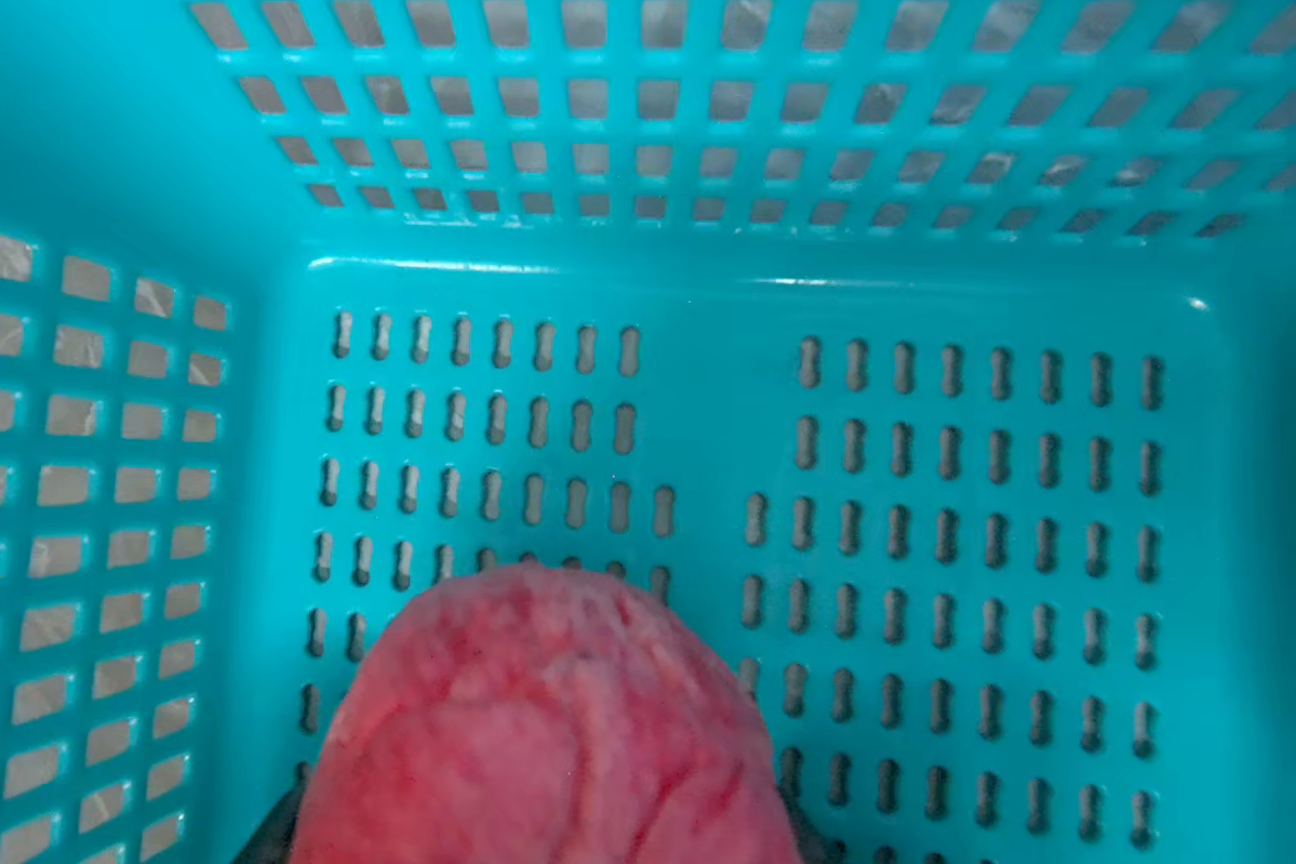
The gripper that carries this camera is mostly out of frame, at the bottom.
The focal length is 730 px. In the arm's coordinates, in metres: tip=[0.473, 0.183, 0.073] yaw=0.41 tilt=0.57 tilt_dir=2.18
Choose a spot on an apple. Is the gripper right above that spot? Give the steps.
Apple: pixel (535, 827)
Spot straight below the gripper: (545, 834)
Gap right in the picture ≈ 0.003 m
Gap up in the picture ≈ 0.013 m
Picture right, in the arm's axes = (cos(yaw), sin(yaw)) = (cos(0.41), sin(0.41)) = (0.917, 0.399)
Picture up, in the arm's axes = (-sin(yaw), cos(yaw)) = (-0.399, 0.917)
Move = gap right × picture right + gap up × picture up = 0.003 × (0.917, 0.399) + 0.013 × (-0.399, 0.917) = (-0.002, 0.013) m
New position = tip + move = (0.473, 0.183) + (-0.002, 0.013) = (0.471, 0.196) m
Length of the move = √((-0.002)² + 0.013²) = 0.013 m
Lined up (within 0.02 m)? 0.013 < 0.02, so yes
